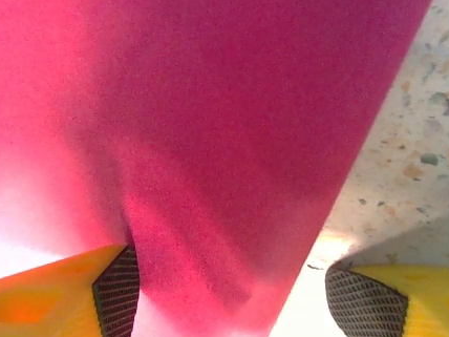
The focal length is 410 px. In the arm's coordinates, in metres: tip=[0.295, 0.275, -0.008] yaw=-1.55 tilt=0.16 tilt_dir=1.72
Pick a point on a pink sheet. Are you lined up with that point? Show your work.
Pink sheet: pixel (157, 45)
Where the gripper would land: (247, 265)
Offset right in the picture ≈ -0.014 m
Offset up in the picture ≈ 0.052 m
Picture right, in the arm's axes = (cos(yaw), sin(yaw)) = (cos(-1.55), sin(-1.55)) = (0.021, -1.000)
Picture up, in the arm's axes = (-sin(yaw), cos(yaw)) = (1.000, 0.021)
Move = offset right × picture right + offset up × picture up = -0.014 × (0.021, -1.000) + 0.052 × (1.000, 0.021) = (0.052, 0.015) m
Target = tip + move = (0.295, 0.275) + (0.052, 0.015) = (0.347, 0.290) m
Length of the move = √(0.052² + 0.015²) = 0.054 m
Lined up (within 0.02 m)? 0.054 ≥ 0.02, so no
